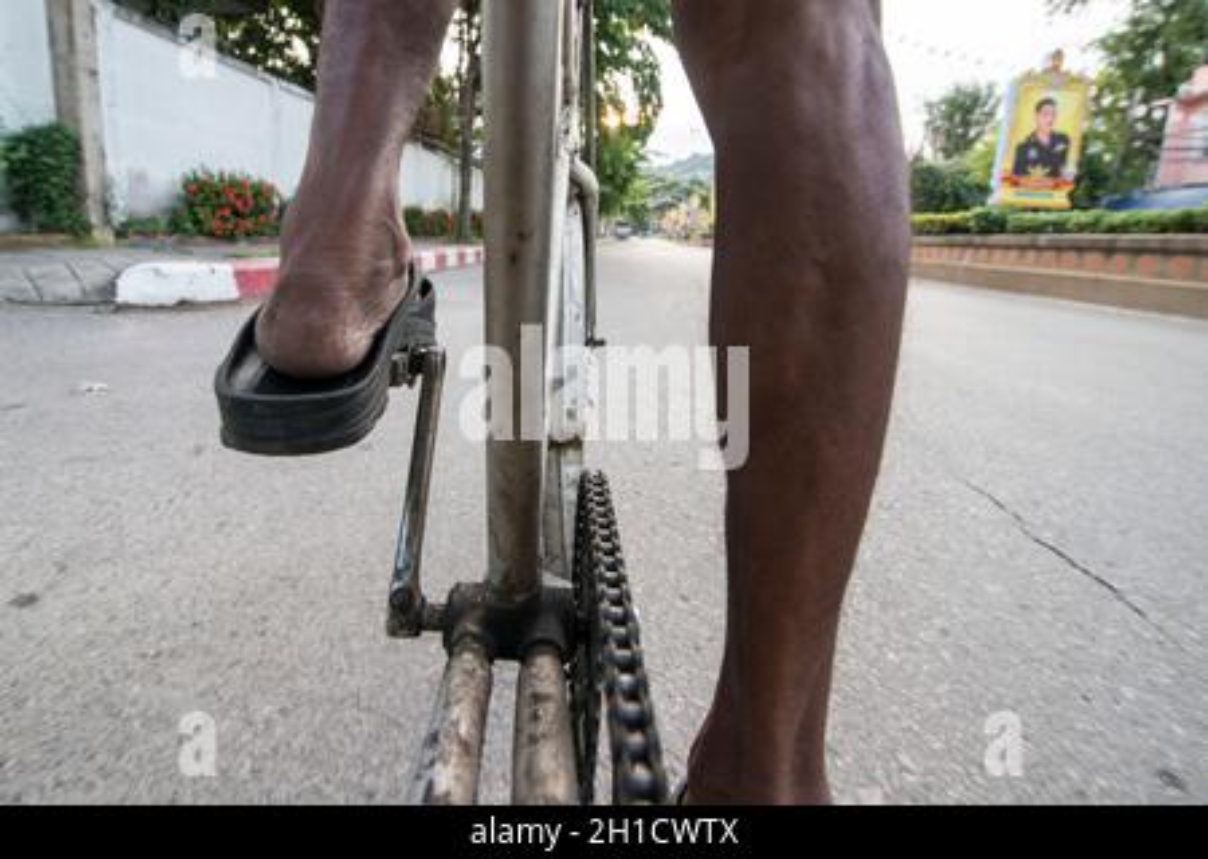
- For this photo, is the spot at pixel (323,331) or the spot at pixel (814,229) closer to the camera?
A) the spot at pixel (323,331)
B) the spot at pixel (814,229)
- B)
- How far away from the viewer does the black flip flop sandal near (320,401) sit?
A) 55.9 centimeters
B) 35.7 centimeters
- A)
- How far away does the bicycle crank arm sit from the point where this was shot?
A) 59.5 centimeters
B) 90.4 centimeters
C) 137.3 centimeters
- A)
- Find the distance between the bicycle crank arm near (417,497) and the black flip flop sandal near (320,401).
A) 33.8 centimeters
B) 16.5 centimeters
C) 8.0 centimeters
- C)
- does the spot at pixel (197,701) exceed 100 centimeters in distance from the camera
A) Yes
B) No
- B)
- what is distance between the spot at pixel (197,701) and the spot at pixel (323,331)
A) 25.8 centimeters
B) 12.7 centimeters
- A)
